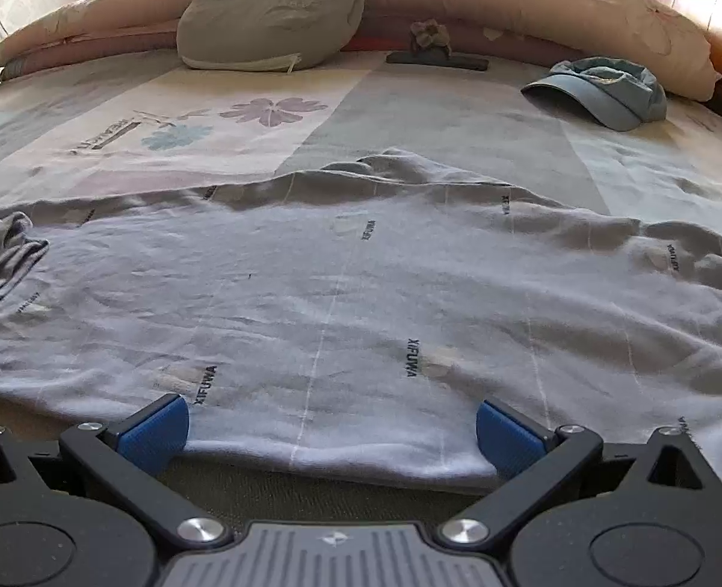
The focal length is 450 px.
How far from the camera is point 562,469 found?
0.070m

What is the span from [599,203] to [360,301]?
0.211m

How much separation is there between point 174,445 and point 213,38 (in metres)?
0.683

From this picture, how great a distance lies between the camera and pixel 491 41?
0.719 metres

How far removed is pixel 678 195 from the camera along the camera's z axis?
322mm

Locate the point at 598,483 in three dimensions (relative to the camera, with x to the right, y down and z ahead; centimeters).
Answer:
(4.9, 3.8, 7.6)

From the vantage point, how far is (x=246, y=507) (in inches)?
5.08

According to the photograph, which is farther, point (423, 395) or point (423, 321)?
point (423, 321)

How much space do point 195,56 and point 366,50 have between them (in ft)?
0.994

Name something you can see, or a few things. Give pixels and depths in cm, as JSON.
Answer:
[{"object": "dark clip", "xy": [436, 58], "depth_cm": 62.9}, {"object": "grey cushion", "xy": [272, 10], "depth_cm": 58.5}, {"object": "blue cap", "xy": [603, 88], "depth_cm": 47.6}]

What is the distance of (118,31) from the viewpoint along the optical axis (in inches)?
33.18

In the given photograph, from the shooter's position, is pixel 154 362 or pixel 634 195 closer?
pixel 154 362

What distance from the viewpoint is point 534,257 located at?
228 mm

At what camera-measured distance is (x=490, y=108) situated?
1.507ft

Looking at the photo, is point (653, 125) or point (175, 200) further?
point (653, 125)

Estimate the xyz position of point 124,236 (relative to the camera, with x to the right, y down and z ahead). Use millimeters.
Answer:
(-138, -34, 235)

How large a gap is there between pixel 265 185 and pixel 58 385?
0.175 metres

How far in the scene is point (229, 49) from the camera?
593mm
